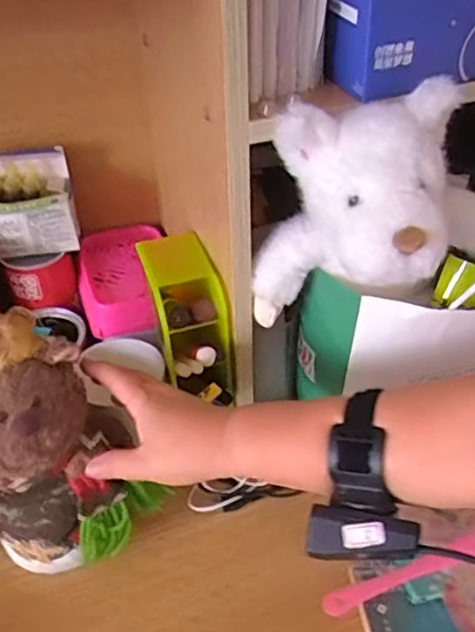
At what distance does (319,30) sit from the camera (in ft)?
1.37

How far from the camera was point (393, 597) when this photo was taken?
0.49 m

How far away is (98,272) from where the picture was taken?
2.142 feet

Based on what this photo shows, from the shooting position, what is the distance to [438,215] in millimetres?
379

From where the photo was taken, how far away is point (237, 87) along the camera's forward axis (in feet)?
1.25

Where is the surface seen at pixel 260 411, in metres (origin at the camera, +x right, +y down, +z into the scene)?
(0.016, 0.065, 0.416)

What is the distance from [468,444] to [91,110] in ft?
1.53

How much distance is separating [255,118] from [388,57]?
0.312 feet

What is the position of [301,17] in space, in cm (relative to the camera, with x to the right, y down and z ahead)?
(4.2, -19.4, 40.4)

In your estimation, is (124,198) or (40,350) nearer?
(40,350)

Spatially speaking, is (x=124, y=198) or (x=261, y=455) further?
(x=124, y=198)

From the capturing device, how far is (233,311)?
513 millimetres

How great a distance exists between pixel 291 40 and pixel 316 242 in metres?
0.14

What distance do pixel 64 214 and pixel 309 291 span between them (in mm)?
251

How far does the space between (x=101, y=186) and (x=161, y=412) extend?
13.19 inches

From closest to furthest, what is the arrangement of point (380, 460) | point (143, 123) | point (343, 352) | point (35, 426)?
point (380, 460) → point (35, 426) → point (343, 352) → point (143, 123)

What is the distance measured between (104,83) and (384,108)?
31.3 centimetres

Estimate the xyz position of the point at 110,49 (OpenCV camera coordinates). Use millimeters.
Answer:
(-112, -238, 570)

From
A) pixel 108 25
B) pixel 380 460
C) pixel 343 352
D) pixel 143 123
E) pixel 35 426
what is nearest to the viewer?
pixel 380 460

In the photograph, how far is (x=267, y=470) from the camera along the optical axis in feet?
1.35

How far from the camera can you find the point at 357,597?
48.2cm

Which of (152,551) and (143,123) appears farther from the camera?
(143,123)

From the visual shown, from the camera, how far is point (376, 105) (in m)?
0.39
